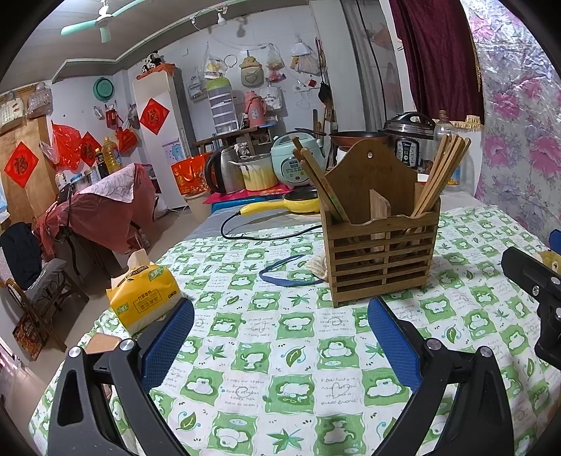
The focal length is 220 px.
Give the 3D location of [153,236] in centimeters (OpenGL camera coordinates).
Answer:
(-128.7, 2.7, -188.8)

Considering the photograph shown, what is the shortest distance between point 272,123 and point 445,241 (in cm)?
195.6

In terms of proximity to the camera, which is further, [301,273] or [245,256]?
[245,256]

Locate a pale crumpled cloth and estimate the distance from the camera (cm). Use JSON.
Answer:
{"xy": [317, 263], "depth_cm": 33.3}

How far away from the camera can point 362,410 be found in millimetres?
137

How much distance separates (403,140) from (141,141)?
2.878 m

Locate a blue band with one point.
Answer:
(287, 273)

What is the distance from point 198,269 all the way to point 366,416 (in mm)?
390

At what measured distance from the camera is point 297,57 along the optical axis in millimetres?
1666

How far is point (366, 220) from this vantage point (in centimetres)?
27.2

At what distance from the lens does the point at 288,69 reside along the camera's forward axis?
5.803 feet

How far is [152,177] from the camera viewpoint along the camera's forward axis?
231.3 centimetres

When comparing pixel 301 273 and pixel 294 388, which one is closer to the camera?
pixel 294 388

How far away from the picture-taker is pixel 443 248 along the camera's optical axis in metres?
0.317

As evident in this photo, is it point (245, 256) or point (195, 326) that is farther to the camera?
point (245, 256)

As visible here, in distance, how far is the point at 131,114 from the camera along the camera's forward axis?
189.6 centimetres

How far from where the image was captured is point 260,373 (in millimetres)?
195

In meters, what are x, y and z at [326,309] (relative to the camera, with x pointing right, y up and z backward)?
(0.058, -0.091, -0.267)

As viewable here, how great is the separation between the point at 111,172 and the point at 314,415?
188.7 centimetres
